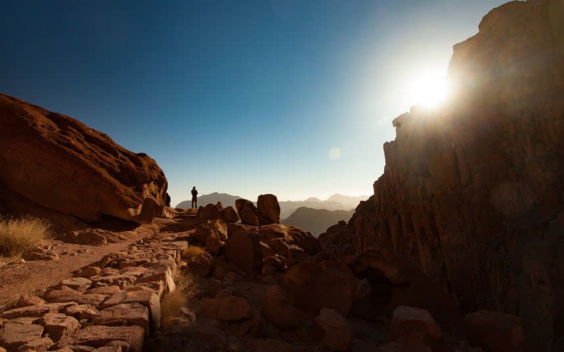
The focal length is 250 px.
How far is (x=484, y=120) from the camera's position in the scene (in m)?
20.5

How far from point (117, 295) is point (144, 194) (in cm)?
1041

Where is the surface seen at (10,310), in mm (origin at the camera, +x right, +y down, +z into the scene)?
(-3488, 1729, 3182)

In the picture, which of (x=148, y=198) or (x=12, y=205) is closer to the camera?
(x=12, y=205)

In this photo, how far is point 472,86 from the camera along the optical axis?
880 inches

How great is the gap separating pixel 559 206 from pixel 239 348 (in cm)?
2024

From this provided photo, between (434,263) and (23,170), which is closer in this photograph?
(23,170)

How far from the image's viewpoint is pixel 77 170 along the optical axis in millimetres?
9867

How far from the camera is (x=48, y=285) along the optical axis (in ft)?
14.2

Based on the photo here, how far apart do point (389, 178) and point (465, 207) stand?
1496 centimetres

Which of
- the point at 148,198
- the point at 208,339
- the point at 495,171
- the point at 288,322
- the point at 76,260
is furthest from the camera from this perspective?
the point at 495,171

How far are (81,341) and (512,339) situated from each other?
6.81 m

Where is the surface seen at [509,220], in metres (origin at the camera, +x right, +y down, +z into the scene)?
(15.83, 3.13, 17.19)

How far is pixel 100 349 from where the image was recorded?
8.28 feet

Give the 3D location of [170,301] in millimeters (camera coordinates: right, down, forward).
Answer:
(-1884, 2129, 4184)

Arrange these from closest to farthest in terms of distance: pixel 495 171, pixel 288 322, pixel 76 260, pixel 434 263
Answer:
pixel 288 322 → pixel 76 260 → pixel 495 171 → pixel 434 263

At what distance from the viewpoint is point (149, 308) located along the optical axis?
3.50m

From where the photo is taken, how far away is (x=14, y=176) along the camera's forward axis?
8586 mm

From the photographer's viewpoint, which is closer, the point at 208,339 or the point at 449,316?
the point at 208,339

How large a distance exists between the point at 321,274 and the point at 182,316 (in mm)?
3391

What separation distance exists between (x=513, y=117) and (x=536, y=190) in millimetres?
5742

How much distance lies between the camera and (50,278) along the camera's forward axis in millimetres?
4664

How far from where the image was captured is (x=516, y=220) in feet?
54.5
